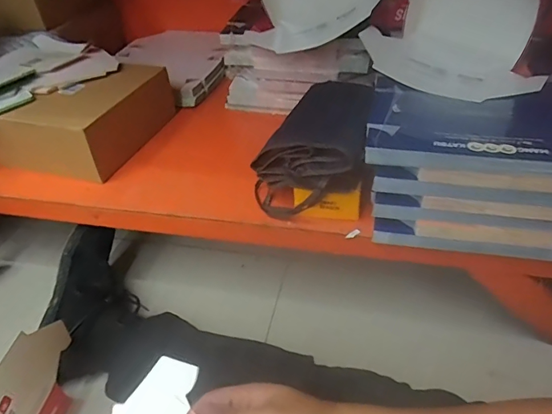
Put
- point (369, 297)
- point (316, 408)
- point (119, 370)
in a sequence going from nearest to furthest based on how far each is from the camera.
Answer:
1. point (316, 408)
2. point (119, 370)
3. point (369, 297)

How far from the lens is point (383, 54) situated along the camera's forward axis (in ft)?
2.192

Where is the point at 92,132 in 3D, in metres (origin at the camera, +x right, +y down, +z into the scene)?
(-0.280, -0.113, 0.676)

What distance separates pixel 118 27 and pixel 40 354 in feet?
3.141

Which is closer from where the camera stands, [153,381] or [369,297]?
[153,381]

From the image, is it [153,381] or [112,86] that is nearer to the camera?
[153,381]

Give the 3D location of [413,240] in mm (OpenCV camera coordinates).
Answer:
(181, 44, 574)

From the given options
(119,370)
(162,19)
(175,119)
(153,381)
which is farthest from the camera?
(162,19)

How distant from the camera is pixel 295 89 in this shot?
85.7 cm

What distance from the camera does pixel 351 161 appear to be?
21.61 inches

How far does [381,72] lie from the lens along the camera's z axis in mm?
659

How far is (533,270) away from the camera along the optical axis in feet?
1.903

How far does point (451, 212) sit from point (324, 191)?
162mm

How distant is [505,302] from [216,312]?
0.464 meters

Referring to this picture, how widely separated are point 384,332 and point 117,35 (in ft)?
3.475

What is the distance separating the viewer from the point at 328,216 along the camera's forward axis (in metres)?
0.628

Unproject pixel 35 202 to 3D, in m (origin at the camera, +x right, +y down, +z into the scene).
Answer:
(-0.385, -0.008, 0.710)

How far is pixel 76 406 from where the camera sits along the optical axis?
634 millimetres

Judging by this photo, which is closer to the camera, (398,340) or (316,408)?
(316,408)

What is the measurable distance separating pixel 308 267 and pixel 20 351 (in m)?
0.441

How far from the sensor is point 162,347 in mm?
636

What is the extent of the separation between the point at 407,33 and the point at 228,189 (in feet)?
1.298

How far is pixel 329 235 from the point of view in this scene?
0.615m
